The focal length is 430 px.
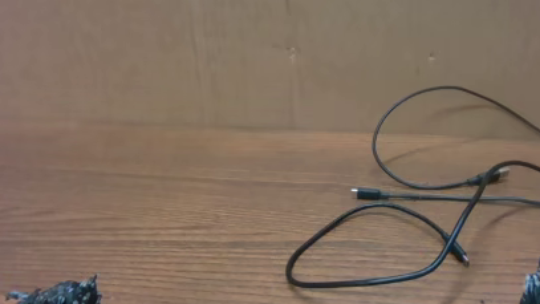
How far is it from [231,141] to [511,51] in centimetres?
40.1

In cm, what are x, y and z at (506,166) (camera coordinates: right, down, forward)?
(28.7, 1.8, 49.7)

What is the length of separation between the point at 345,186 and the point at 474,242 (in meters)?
0.158

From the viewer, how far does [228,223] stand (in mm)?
452

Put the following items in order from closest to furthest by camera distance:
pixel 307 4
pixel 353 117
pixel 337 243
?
pixel 337 243 < pixel 307 4 < pixel 353 117

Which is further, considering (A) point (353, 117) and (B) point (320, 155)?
(A) point (353, 117)

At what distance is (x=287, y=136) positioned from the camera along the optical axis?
64.0 cm

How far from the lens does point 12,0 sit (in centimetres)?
71.7

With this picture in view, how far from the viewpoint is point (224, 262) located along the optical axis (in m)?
0.395

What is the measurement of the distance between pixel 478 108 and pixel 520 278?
29.3 cm

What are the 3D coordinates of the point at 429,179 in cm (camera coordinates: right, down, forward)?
(18.7, 3.3, 49.0)

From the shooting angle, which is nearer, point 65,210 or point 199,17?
point 65,210

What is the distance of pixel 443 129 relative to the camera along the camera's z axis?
0.591 m

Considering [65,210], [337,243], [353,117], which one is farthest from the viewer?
[353,117]

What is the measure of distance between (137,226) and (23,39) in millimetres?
467

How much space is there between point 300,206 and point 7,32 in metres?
0.600

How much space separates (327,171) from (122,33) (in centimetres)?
39.2

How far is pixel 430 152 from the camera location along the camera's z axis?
21.77 inches

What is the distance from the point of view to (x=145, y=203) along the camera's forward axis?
502 millimetres

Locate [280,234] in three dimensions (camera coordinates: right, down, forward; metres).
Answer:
(0.012, 0.081, 0.426)

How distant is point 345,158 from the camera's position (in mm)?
560

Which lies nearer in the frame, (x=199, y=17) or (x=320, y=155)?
(x=320, y=155)

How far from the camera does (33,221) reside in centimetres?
49.2
